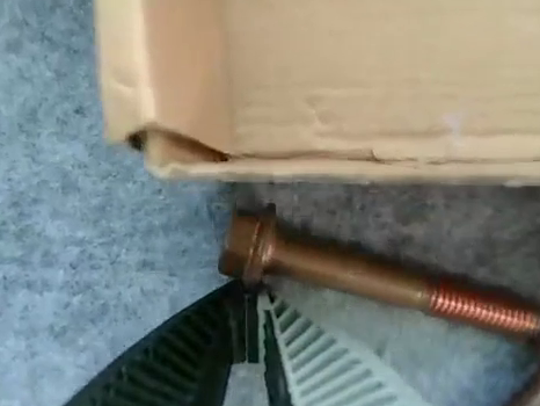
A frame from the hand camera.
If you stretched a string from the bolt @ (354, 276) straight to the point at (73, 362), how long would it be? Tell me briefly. roughly 6.9 centimeters
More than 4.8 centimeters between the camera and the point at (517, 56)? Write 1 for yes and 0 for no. 1
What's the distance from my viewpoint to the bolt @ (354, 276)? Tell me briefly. Roughly 11.7 centimeters.
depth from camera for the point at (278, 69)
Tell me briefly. That's 11.9 centimeters.
